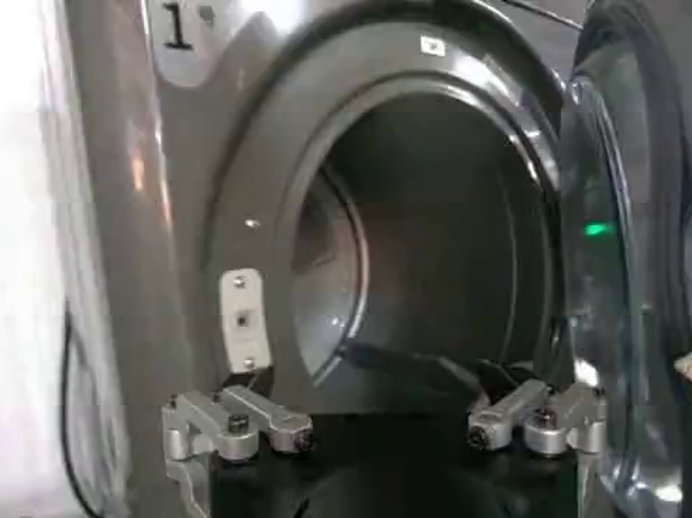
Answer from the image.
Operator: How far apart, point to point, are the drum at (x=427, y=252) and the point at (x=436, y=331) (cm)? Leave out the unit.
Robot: 14.8
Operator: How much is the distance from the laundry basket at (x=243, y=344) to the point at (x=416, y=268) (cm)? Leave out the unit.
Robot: Laundry basket not visible
